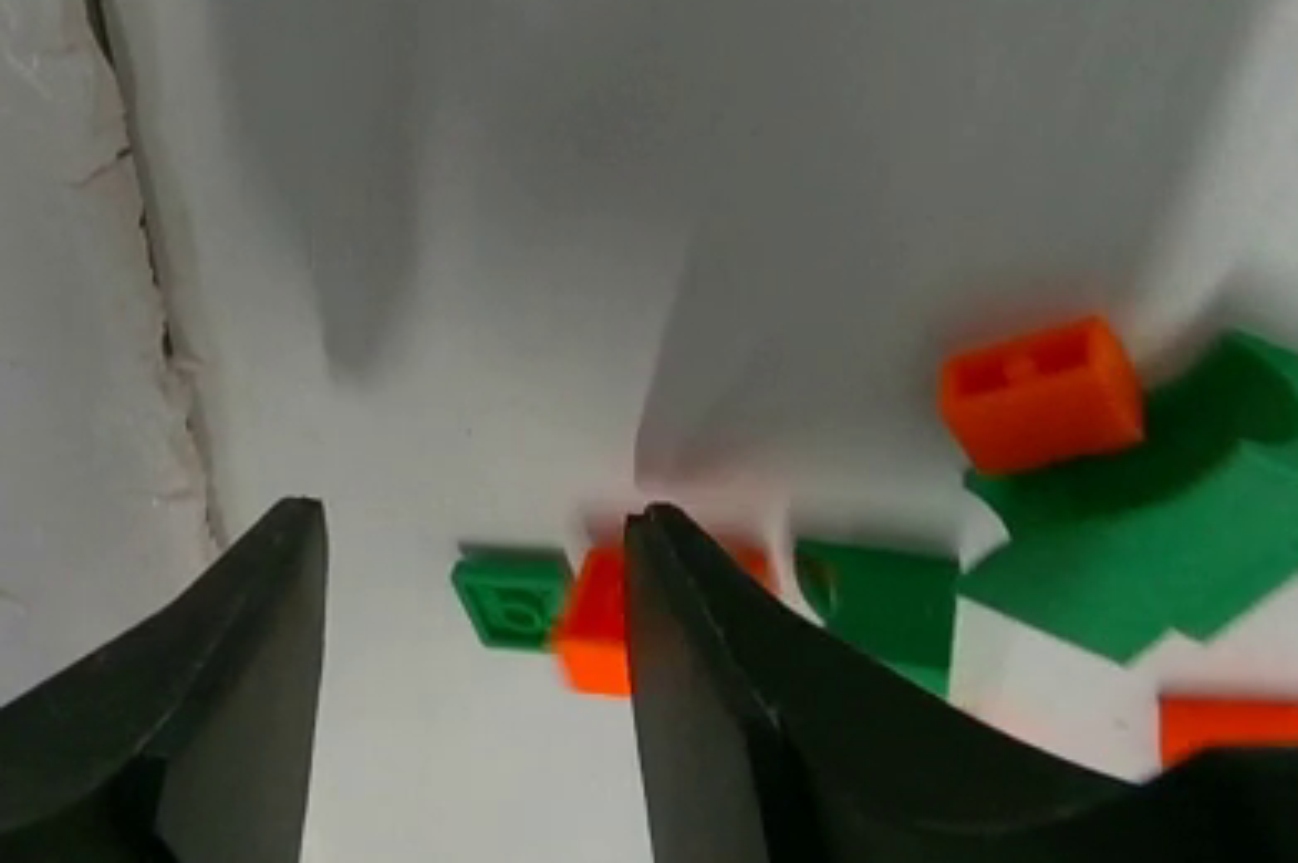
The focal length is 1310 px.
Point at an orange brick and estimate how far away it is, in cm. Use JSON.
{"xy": [1050, 396], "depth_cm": 11.9}
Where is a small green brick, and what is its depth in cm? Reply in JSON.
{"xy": [512, 589], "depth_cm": 17.6}
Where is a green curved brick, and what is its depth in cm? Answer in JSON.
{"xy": [1170, 536], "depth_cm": 11.6}
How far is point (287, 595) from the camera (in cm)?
12.0
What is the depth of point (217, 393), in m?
0.172
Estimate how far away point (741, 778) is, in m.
0.084
